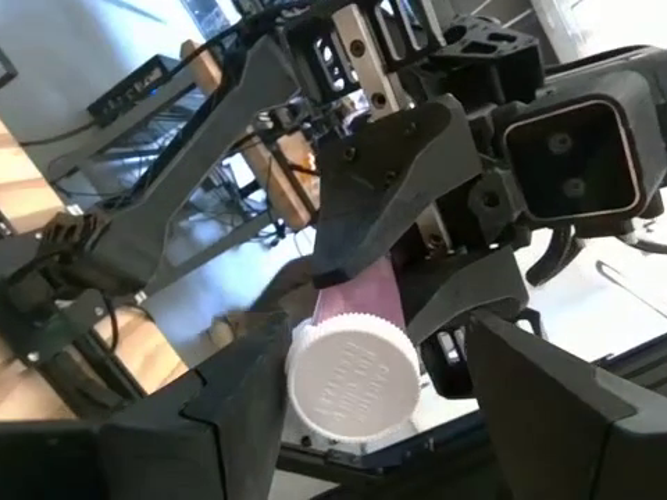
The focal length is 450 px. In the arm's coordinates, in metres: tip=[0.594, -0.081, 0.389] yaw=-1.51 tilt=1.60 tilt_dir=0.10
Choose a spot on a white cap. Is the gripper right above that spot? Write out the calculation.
White cap: pixel (353, 365)
Going straight down, the gripper lands at: (379, 333)
Offset right in the picture ≈ -0.007 m
Offset up in the picture ≈ -0.024 m
Picture right, in the arm's axes = (cos(yaw), sin(yaw)) = (cos(-1.51), sin(-1.51)) = (0.061, -0.998)
Picture up, in the arm's axes = (-sin(yaw), cos(yaw)) = (0.998, 0.061)
Move = offset right * picture right + offset up * picture up = -0.007 * (0.061, -0.998) + (-0.024) * (0.998, 0.061) = (-0.024, 0.006) m
Goal = tip + move = (0.594, -0.081) + (-0.024, 0.006) = (0.570, -0.075) m
Distance to move = sqrt((-0.024)^2 + 0.006^2) = 0.025 m
Lined up (within 0.02 m)? 0.025 >= 0.02, so no
